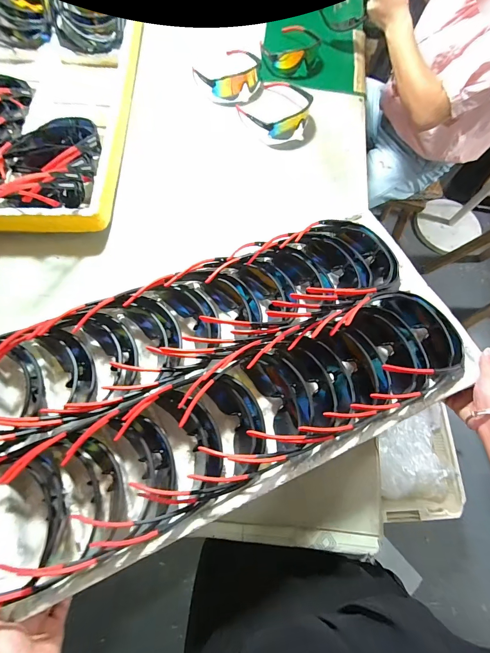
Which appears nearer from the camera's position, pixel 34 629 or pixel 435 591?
pixel 34 629

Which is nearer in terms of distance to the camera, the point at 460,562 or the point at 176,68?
the point at 176,68

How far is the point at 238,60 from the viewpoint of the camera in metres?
0.783

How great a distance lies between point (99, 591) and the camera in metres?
1.012

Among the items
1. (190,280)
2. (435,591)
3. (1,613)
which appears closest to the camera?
(1,613)

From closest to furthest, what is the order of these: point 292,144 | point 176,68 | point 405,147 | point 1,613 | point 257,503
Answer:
point 1,613 < point 257,503 < point 292,144 < point 176,68 < point 405,147

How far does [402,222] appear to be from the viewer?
124.8 centimetres

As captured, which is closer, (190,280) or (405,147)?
(190,280)

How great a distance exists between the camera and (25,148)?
591mm

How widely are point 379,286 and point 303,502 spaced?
1.145 ft

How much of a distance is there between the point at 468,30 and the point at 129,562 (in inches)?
48.37

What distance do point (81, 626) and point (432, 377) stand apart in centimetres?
130.8

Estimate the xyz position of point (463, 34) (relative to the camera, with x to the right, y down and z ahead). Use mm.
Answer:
(522, -697, 717)

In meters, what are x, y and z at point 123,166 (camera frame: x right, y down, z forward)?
(-0.262, -0.346, 0.648)

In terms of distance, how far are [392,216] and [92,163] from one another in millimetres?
1537

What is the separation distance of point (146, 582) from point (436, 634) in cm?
114.9

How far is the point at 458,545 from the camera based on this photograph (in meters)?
1.148

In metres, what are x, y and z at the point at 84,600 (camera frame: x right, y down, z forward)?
(-0.528, 0.903, 0.990)

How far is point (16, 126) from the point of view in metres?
0.613

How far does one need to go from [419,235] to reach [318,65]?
1.136 m

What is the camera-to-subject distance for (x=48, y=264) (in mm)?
559

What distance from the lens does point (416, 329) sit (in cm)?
51.2

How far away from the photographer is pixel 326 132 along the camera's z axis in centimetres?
71.9
